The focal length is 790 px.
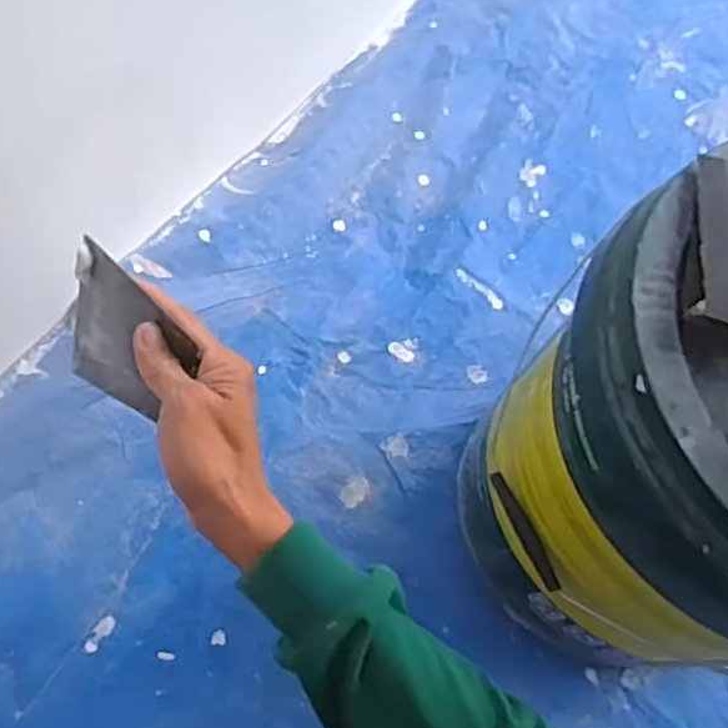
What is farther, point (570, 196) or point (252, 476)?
point (570, 196)

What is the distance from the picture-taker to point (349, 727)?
39.5cm

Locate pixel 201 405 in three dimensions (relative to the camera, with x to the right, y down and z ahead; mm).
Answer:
(-88, 22, 403)

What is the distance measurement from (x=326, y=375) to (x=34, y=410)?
10.73 inches

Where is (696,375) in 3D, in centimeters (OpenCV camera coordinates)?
(16.5, 0.7, 46.9)

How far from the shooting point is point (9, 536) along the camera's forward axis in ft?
1.964

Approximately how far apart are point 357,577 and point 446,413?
35.9 centimetres

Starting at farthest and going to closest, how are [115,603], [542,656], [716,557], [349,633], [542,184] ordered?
[542,184] → [542,656] → [115,603] → [716,557] → [349,633]

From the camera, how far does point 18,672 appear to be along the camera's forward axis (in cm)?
56.7

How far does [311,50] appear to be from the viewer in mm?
924

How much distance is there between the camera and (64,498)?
0.629 m

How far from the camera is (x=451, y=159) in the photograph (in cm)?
89.0

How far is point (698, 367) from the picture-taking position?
0.471 meters

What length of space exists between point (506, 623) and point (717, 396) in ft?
1.002

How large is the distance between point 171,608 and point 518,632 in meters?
0.286

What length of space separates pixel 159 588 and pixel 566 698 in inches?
13.36

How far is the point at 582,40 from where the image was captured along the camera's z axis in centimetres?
102.4

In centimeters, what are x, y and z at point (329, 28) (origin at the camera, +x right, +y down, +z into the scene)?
(-5.2, -38.8, 93.8)

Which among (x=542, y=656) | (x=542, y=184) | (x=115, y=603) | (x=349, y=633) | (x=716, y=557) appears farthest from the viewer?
(x=542, y=184)

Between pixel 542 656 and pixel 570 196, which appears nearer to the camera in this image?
pixel 542 656

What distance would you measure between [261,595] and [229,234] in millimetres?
448

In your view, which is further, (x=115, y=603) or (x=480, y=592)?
(x=480, y=592)

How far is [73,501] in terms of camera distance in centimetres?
63.2
